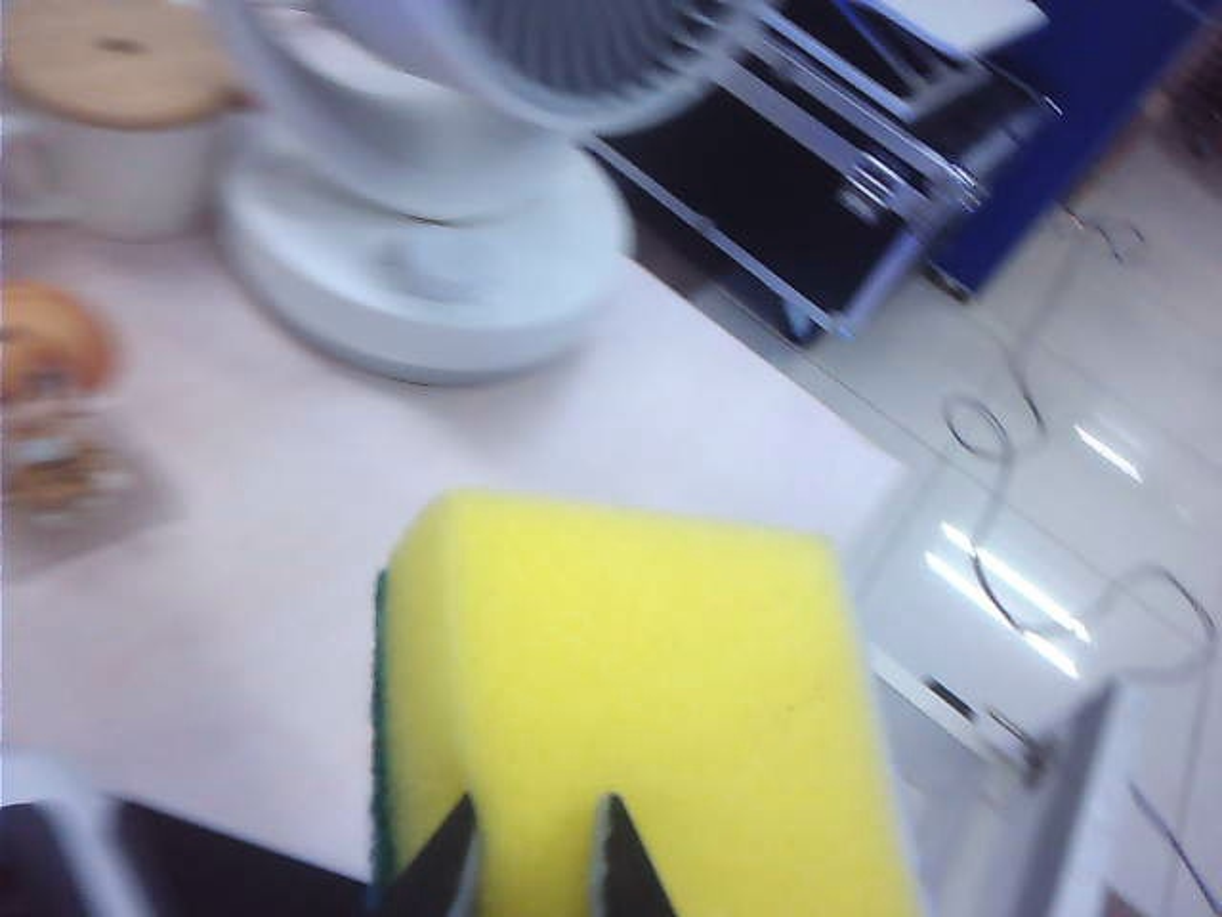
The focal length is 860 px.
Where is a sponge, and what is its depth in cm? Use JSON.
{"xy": [631, 709], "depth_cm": 10.8}
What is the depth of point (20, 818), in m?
0.224
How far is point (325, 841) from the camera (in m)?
0.299
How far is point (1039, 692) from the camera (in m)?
1.441
